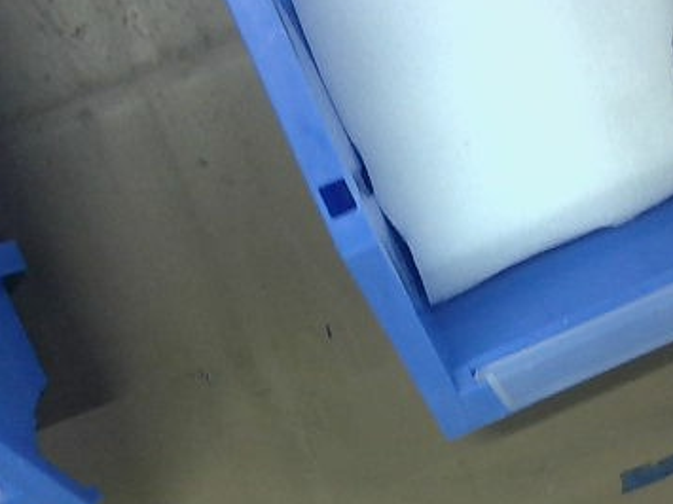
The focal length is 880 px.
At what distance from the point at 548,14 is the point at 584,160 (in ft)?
0.196

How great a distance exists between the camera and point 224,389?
1.327ft

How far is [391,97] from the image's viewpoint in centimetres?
35.9

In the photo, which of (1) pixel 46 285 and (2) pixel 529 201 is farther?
(1) pixel 46 285

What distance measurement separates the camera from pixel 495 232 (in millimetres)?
360

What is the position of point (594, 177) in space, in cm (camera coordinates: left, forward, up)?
(-10.6, 35.6, 3.1)

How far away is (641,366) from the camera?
0.391 meters

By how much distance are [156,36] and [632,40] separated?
0.200m

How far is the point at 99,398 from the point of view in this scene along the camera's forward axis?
408 mm

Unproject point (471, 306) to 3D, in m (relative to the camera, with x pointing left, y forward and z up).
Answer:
(-0.055, 0.354, -0.022)

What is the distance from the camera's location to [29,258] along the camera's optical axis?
404mm

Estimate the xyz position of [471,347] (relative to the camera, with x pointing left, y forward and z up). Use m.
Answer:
(-0.051, 0.327, -0.036)

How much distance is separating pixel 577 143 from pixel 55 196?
22.7cm

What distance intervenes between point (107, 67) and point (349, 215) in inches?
6.76

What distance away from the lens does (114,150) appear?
15.64 inches

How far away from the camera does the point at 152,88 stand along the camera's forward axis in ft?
1.291

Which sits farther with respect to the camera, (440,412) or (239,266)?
(239,266)

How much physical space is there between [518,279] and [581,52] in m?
0.095

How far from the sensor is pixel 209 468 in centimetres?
40.8

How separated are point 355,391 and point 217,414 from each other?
0.213 feet

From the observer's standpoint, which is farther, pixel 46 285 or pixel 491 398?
pixel 46 285
